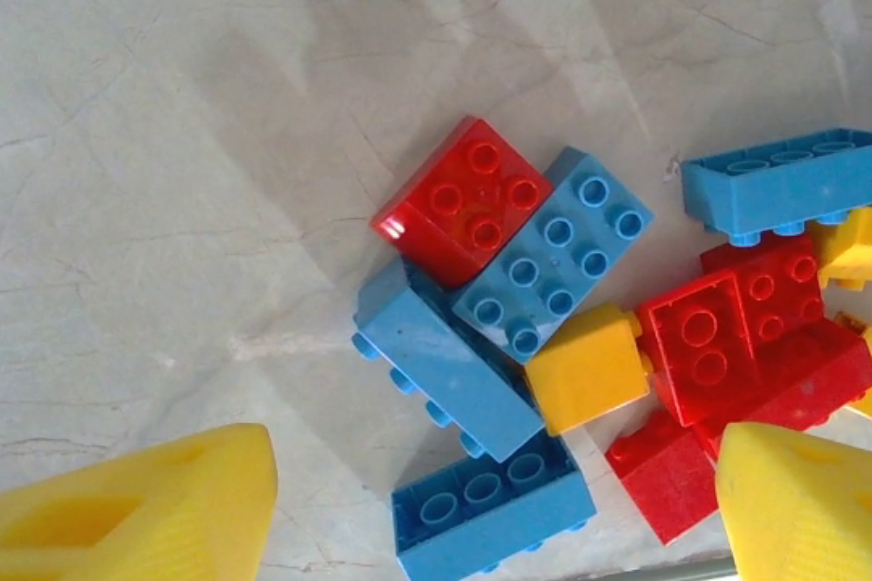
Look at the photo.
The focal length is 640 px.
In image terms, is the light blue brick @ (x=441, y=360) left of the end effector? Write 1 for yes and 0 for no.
1
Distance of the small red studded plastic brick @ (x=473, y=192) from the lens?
187 millimetres
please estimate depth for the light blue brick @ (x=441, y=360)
182 millimetres
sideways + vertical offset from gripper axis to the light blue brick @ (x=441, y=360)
15 millimetres to the left / 44 millimetres down
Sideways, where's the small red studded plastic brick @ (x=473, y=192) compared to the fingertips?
6 millimetres to the left
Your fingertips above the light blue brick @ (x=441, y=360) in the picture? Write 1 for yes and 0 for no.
0
